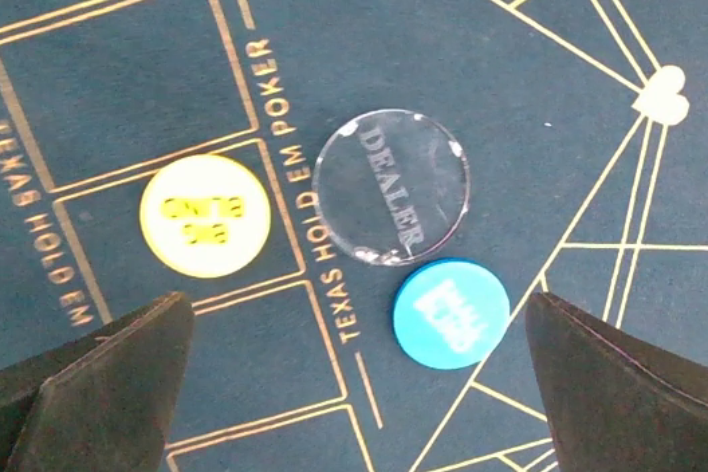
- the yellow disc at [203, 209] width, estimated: 2 inches.
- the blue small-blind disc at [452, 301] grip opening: 2 inches.
